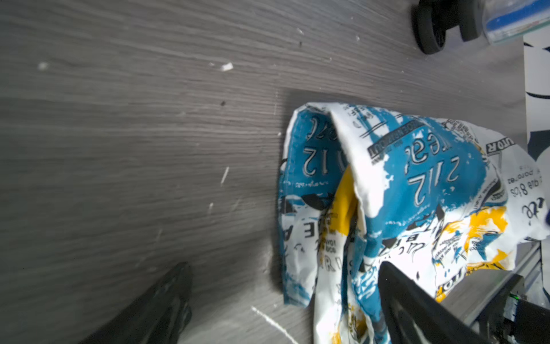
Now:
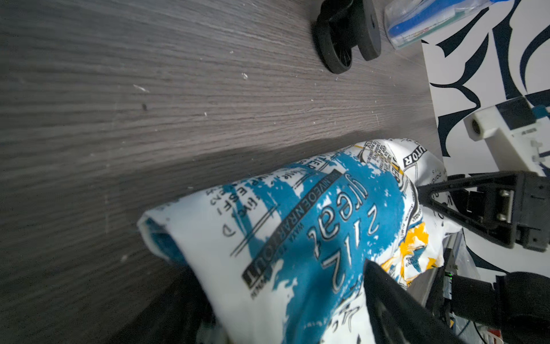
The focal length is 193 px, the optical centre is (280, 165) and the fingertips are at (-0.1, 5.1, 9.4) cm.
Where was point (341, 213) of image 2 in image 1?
[430, 147]
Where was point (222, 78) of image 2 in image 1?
[343, 36]
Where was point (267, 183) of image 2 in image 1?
[377, 109]
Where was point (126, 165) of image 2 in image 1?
[287, 77]
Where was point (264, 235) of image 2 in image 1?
[379, 133]
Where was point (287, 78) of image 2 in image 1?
[386, 48]
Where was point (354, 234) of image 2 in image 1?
[435, 172]
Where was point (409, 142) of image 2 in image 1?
[495, 132]
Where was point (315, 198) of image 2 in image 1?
[412, 128]
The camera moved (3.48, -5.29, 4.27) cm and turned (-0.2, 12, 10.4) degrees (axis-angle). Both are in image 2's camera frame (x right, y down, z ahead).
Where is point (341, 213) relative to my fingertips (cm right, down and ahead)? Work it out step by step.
In image 1: (430, 147)
Lens distortion: small
Without the rotation = (430, 147) rotated by (0.2, -12, -10.4) degrees = (369, 128)
Shift in y = 128 − 213 = -85 px
Pixels from centre = 128 − 165 = -37 px
Depth = (focal length × move down − pixels from centre × move ahead) / shift = (193 × (-5.29) − (-37) × 4.27) / (-85) = (-1020.97 − (-157.99)) / (-85) = -862.98 / (-85) = 10.2 cm
Right of the camera ≈ 3.2 cm
Down from the camera ≈ 2.3 cm
From the fingertips = (right, down, depth) − fingertips = (3.2, 2.3, 10.2) − (-0.1, 5.1, 9.4) = (3.3, -2.8, 0.8) cm
Would closing now pinch that exact spot? no
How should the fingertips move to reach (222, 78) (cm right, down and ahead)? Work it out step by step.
In image 1: (343, 36)
Lens distortion: small
Without the rotation = (343, 36) rotated by (0.2, -12, -10.4) degrees = (278, 34)
Shift in x = 278 − 222 = 56 px
Pixels from centre = 278 − 280 = -2 px
Depth = (focal length × move right − pixels from centre × move ahead) / shift = (193 × 3.48 − (-2) × 4.27) / 56 = (671.64 − (-8.54)) / 56 = 680.18 / 56 = 12.1 cm
Right of the camera ≈ -3.7 cm
Down from the camera ≈ -5.2 cm
From the fingertips = (right, down, depth) − fingertips = (-3.7, -5.2, 12.1) − (-0.1, 5.1, 9.4) = (-3.6, -10.3, 2.7) cm
Would closing now pinch that exact spot? no
